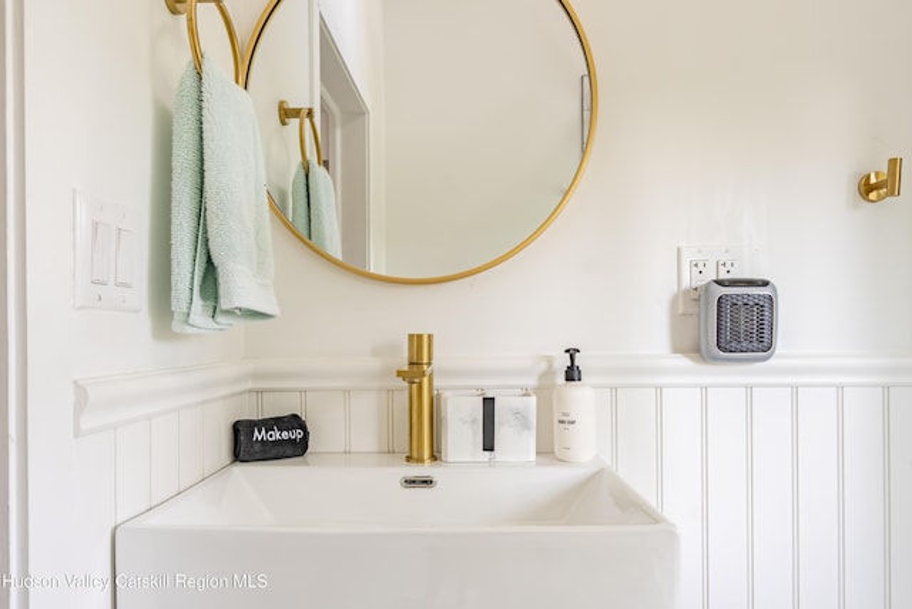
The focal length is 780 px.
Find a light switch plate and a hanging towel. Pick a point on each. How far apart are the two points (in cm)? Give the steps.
Light switch plate: at (104, 254), depth ≈ 87.0 cm
Hanging towel: at (188, 216), depth ≈ 97.7 cm
Difference in the image plane ≈ 7.9 cm
Depth difference = 97.7 - 87.0 = 10.7 cm
Total distance = sqrt(difference in the image plane^2 + depth difference^2) = sqrt(7.9^2 + 10.7^2) = 13.3 cm
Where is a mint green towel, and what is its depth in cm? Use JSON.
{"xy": [217, 208], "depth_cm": 98.1}
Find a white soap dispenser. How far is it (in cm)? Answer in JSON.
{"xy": [574, 415], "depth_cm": 116.9}
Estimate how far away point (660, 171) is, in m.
1.271
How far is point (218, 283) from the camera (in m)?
0.984
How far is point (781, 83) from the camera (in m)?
1.271
